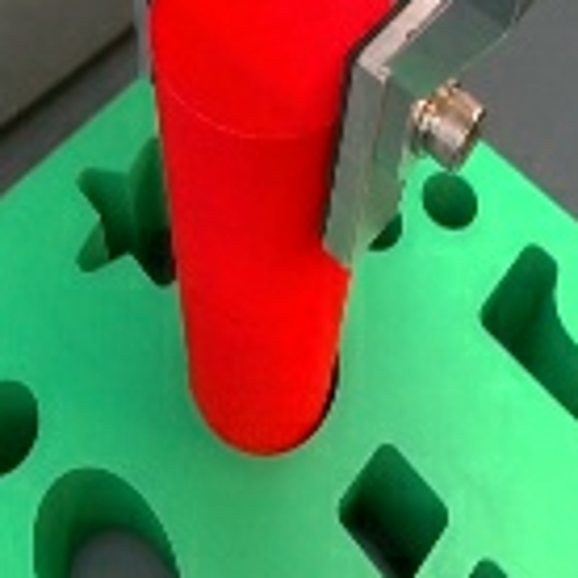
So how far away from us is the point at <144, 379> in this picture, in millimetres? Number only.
223
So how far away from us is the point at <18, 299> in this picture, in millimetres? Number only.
232
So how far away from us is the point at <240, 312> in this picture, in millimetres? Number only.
157
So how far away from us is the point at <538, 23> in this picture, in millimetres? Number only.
383
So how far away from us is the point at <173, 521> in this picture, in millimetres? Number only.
205
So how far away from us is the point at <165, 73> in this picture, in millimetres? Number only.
123
